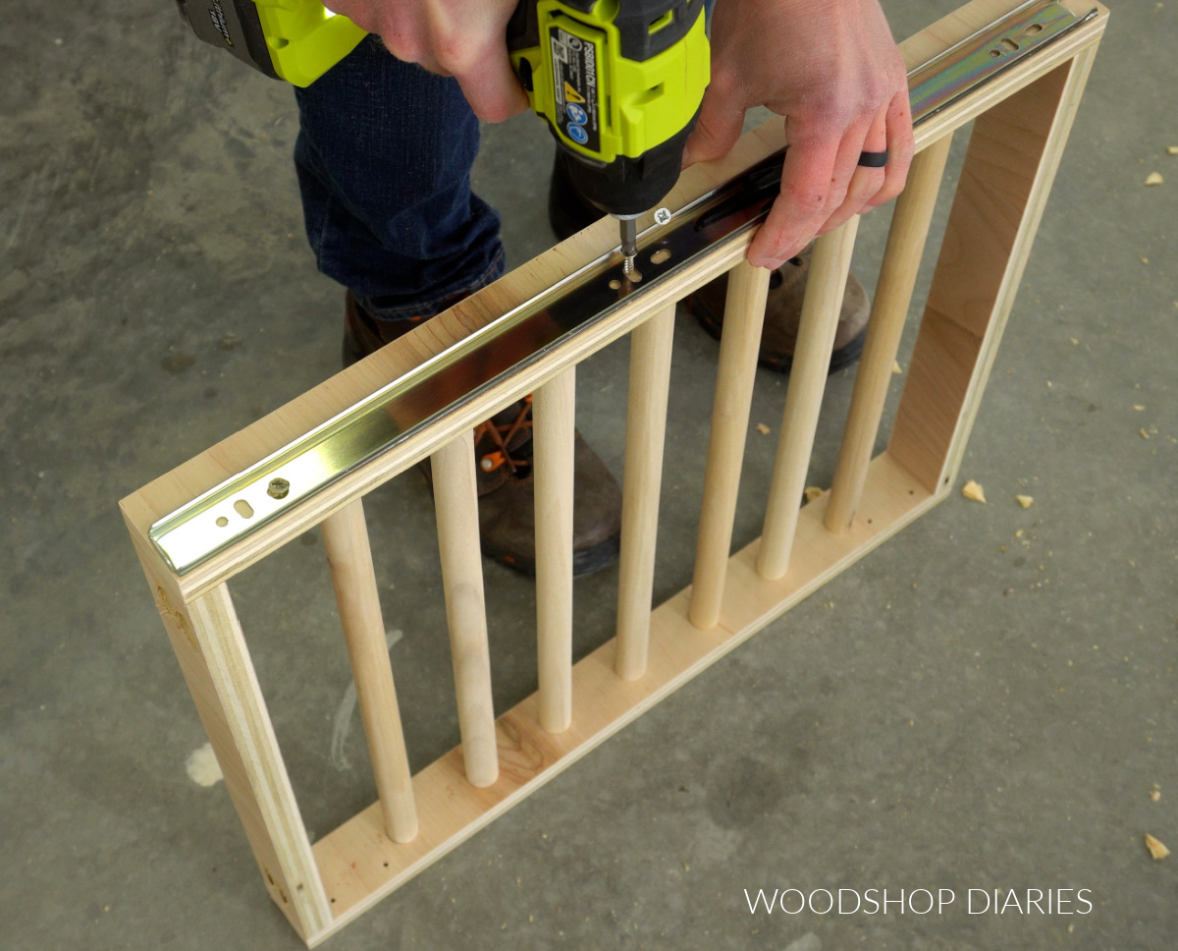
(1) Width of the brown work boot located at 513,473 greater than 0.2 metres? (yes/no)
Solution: no
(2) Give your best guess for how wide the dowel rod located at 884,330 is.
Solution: ~0.02 metres
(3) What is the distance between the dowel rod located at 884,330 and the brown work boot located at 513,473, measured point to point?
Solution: ~0.30 metres
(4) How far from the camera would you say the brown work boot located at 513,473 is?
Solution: ~1.35 metres
